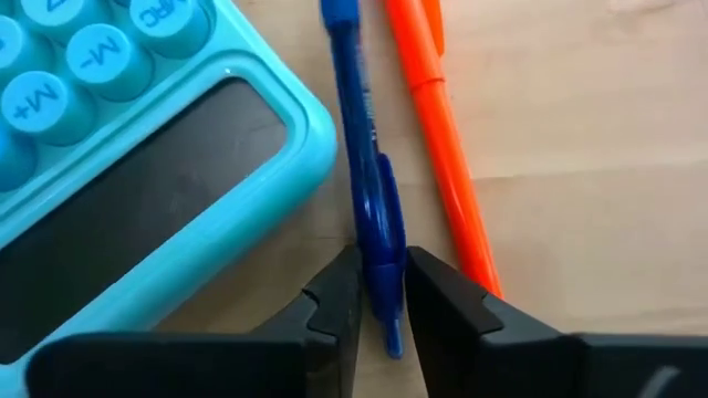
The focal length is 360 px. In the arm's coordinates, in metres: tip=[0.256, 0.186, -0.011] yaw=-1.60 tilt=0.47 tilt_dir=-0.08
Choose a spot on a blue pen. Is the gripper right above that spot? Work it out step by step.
Blue pen: pixel (365, 178)
Going straight down, the gripper lands at: (389, 264)
Gap right in the image ≈ -0.008 m
Gap up in the image ≈ 0.024 m
Image right, in the arm's axes = (cos(yaw), sin(yaw)) = (cos(-1.60), sin(-1.60)) = (-0.029, -1.000)
Image up, in the arm's axes = (-sin(yaw), cos(yaw)) = (1.000, -0.029)
Move = gap right * image right + gap up * image up = -0.008 * (-0.029, -1.000) + 0.024 * (1.000, -0.029) = (0.024, 0.007) m
Target = tip + move = (0.256, 0.186) + (0.024, 0.007) = (0.280, 0.193) m
Length of the move = sqrt(0.024^2 + 0.007^2) = 0.025 m
Lined up (within 0.02 m)? 0.025 >= 0.02, so no
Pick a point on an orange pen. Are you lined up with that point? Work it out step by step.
Orange pen: pixel (443, 156)
Going straight down, the gripper lands at: (389, 264)
Gap right in the image ≈ 0.017 m
Gap up in the image ≈ 0.034 m
Image right, in the arm's axes = (cos(yaw), sin(yaw)) = (cos(-1.60), sin(-1.60)) = (-0.029, -1.000)
Image up, in the arm's axes = (-sin(yaw), cos(yaw)) = (1.000, -0.029)
Move = gap right * image right + gap up * image up = 0.017 * (-0.029, -1.000) + 0.034 * (1.000, -0.029) = (0.034, -0.018) m
Target = tip + move = (0.256, 0.186) + (0.034, -0.018) = (0.290, 0.168) m
Length of the move = sqrt(0.034^2 + (-0.018)^2) = 0.038 m
Lined up (within 0.02 m)? 0.038 >= 0.02, so no
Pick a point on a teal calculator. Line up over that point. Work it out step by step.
Teal calculator: pixel (134, 166)
Going straight down, the gripper lands at: (389, 264)
Gap right in the image ≈ -0.068 m
Gap up in the image ≈ 0.026 m
Image right, in the arm's axes = (cos(yaw), sin(yaw)) = (cos(-1.60), sin(-1.60)) = (-0.029, -1.000)
Image up, in the arm's axes = (-sin(yaw), cos(yaw)) = (1.000, -0.029)
Move = gap right * image right + gap up * image up = -0.068 * (-0.029, -1.000) + 0.026 * (1.000, -0.029) = (0.028, 0.067) m
Target = tip + move = (0.256, 0.186) + (0.028, 0.067) = (0.284, 0.253) m
Length of the move = sqrt(0.028^2 + 0.067^2) = 0.073 m
Lined up before the move (within 0.02 m)? 0.073 >= 0.02, so no
